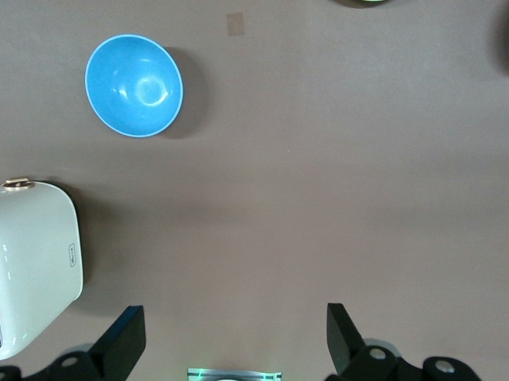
**150 mm forward along the gripper axis — would that still leave it short of the white toaster? (Y/N)**
Y

**how far do the fingers have to go forward to get to the bowl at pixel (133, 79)
Give it in millimetres.**
I'd say 313 mm.

**Check: the white toaster lies to the left of the end effector? (Y/N)**
Y

